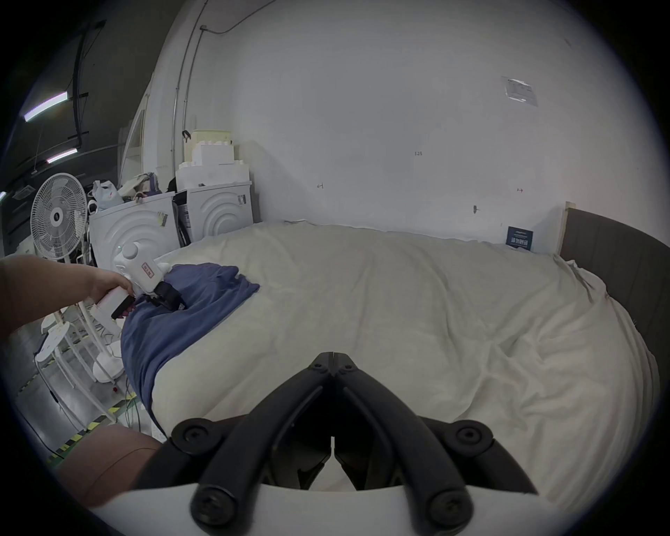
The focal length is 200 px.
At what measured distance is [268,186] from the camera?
4.863 feet

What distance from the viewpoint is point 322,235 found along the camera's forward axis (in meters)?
0.929

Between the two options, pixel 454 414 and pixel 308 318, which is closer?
pixel 454 414

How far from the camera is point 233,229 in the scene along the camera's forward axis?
4.403ft

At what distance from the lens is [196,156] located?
1011mm

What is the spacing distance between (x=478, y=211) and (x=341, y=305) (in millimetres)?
990

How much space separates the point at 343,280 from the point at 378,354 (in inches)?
9.80

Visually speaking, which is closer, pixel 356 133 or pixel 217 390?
pixel 217 390

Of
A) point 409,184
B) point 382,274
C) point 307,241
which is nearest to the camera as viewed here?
point 382,274

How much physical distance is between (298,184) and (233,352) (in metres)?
1.306

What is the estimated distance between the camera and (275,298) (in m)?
0.436

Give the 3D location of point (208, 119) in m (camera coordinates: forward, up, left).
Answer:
(1.498, 1.672, 1.417)

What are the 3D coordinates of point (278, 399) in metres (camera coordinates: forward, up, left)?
(0.064, -0.051, 0.022)

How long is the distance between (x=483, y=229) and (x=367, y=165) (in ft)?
2.531

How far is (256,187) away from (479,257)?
1679 mm

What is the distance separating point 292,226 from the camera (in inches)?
45.39

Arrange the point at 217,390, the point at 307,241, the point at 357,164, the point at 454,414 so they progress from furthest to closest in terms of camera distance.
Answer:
the point at 357,164 → the point at 307,241 → the point at 217,390 → the point at 454,414

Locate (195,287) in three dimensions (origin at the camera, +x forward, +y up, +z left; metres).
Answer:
(0.470, -0.053, 0.397)

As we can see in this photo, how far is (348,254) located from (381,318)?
0.358 metres

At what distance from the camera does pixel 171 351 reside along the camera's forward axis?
25.8 cm

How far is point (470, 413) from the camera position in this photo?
16.2 centimetres

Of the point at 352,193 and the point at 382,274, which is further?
the point at 352,193

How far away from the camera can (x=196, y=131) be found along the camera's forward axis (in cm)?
103.3
